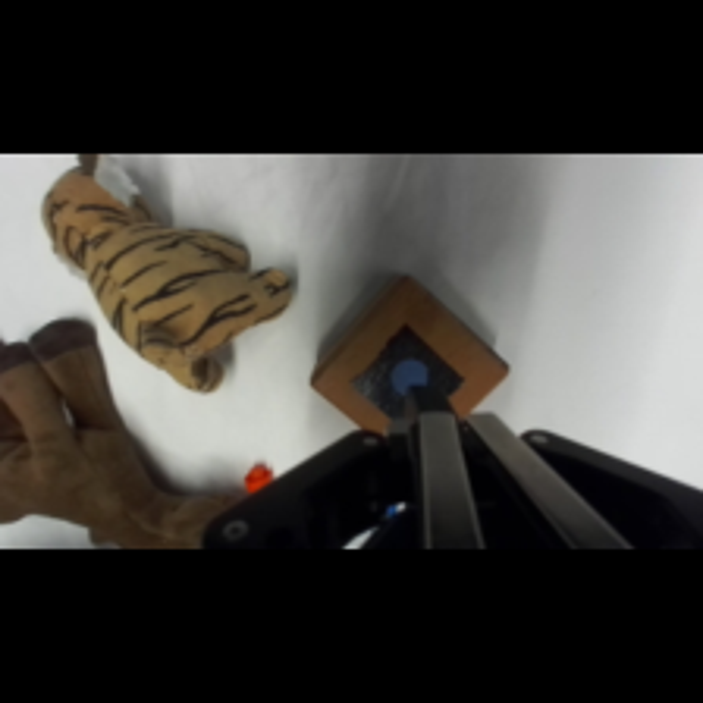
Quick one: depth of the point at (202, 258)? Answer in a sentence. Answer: Its depth is about 19.7 centimetres.
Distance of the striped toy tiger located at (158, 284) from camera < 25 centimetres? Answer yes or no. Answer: Yes.
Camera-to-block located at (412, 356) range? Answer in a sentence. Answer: The camera is 22.4 centimetres from the block located at (412, 356).
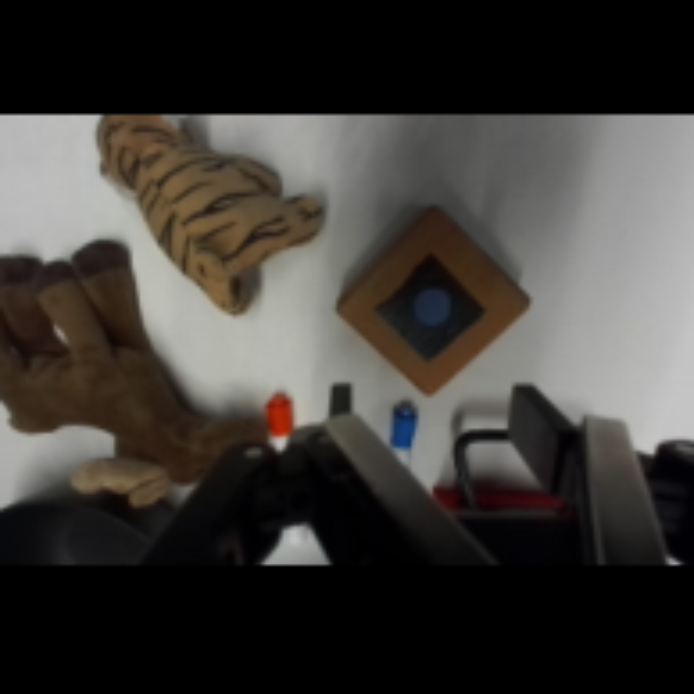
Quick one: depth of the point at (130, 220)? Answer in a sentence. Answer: Its depth is about 30.2 centimetres.
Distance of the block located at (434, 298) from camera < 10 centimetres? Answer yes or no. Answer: No.
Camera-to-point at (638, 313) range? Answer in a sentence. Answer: The camera is 30.0 centimetres from the point at (638, 313).
